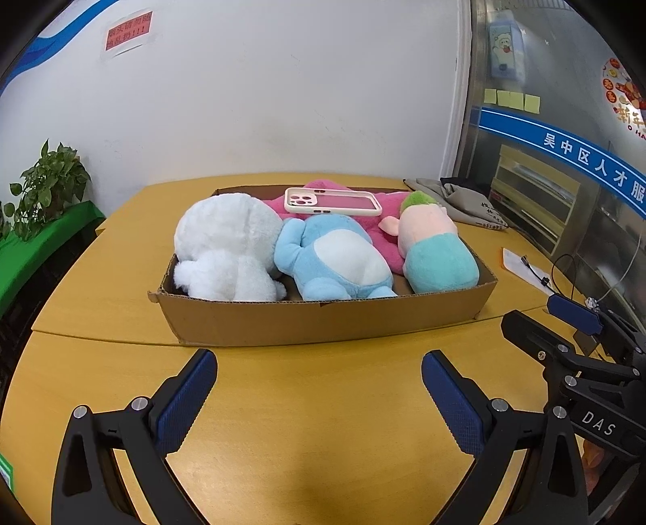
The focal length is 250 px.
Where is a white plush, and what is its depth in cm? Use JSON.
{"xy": [225, 238], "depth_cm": 26.5}
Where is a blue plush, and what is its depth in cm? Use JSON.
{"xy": [333, 261], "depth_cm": 27.6}
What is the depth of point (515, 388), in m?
0.243
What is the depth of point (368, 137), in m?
0.861
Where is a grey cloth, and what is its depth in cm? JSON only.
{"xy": [465, 204], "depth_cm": 68.0}
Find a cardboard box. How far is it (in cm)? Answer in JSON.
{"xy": [198, 321], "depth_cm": 24.1}
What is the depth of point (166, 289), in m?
0.248
